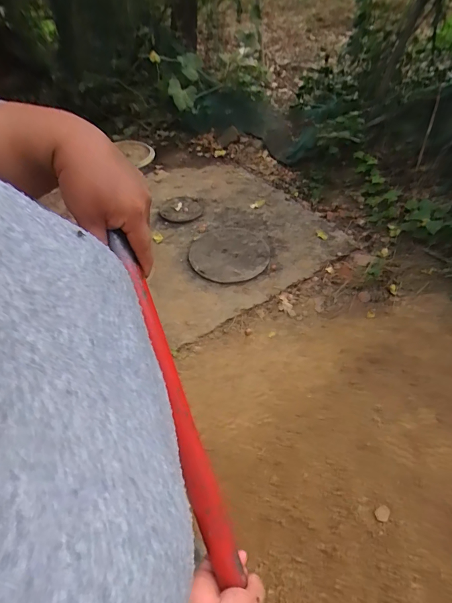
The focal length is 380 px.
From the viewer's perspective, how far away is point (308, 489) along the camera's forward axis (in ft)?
3.523

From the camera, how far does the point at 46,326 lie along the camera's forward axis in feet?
0.648

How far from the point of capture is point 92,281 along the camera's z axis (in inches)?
9.80

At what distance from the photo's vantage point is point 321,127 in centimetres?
203.8

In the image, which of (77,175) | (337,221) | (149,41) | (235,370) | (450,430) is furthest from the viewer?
(149,41)

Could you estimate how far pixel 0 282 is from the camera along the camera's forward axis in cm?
19.0

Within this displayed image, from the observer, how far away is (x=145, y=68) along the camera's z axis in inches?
95.88

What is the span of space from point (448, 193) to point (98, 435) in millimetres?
2179

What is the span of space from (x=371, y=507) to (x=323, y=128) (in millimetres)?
1796

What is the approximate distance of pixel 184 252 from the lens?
176.8 cm

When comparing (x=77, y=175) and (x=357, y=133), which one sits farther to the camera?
(x=357, y=133)

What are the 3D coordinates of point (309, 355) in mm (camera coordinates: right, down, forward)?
(324, 210, 1460)

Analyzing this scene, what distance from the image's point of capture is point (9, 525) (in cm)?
13.5

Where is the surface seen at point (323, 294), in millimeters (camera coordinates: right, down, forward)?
(422, -30, 1627)

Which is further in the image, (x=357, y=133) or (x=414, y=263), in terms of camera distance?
(x=357, y=133)

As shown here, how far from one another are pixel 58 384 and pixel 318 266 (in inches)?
63.32

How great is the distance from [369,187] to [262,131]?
0.761m

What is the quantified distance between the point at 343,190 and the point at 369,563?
5.713ft

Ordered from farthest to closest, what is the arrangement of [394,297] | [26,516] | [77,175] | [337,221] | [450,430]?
[337,221] > [394,297] > [450,430] > [77,175] > [26,516]

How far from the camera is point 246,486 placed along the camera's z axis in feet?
3.625

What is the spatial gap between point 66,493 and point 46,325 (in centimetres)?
8.4

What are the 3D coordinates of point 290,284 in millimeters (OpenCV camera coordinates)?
(281, -75, 1653)

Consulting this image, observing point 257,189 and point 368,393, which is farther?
point 257,189
